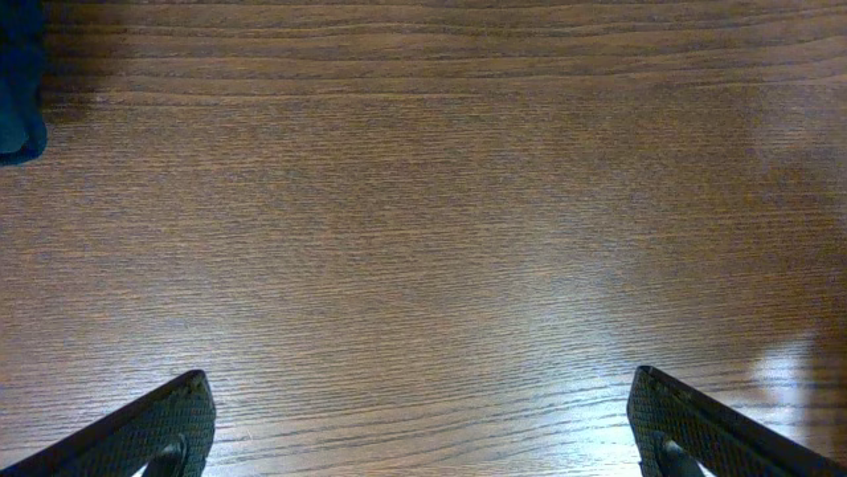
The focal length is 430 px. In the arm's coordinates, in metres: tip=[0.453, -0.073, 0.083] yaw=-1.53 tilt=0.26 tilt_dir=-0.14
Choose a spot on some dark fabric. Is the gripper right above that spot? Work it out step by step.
Dark fabric: pixel (21, 133)
Going straight down, the gripper lands at: (413, 276)
Gap right in the image ≈ -0.123 m
Gap up in the image ≈ 0.056 m
Image right, in the arm's axes = (cos(yaw), sin(yaw)) = (cos(-1.53), sin(-1.53)) = (0.041, -0.999)
Image up, in the arm's axes = (-sin(yaw), cos(yaw)) = (0.999, 0.041)
Move = gap right × image right + gap up × image up = -0.123 × (0.041, -0.999) + 0.056 × (0.999, 0.041) = (0.051, 0.125) m
New position = tip + move = (0.453, -0.073) + (0.051, 0.125) = (0.504, 0.052) m
Length of the move = √(0.051² + 0.125²) = 0.135 m
Lined up (within 0.02 m)? 0.135 ≥ 0.02, so no
